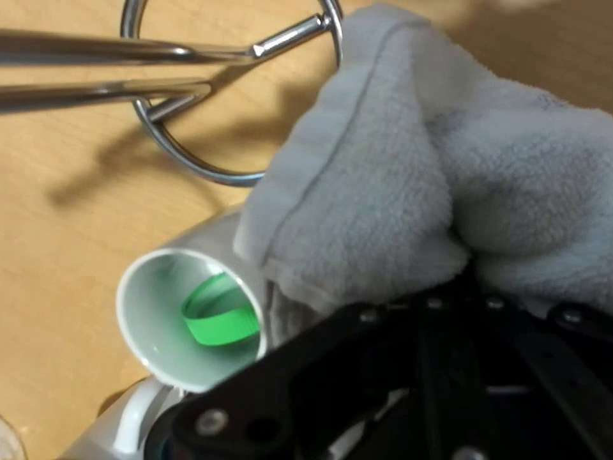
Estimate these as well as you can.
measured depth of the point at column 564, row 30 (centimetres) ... 21.2
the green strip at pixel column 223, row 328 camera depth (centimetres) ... 24.7
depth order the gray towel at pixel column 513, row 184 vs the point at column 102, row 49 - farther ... point at column 102, row 49
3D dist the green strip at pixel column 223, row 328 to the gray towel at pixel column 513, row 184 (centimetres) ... 17.6
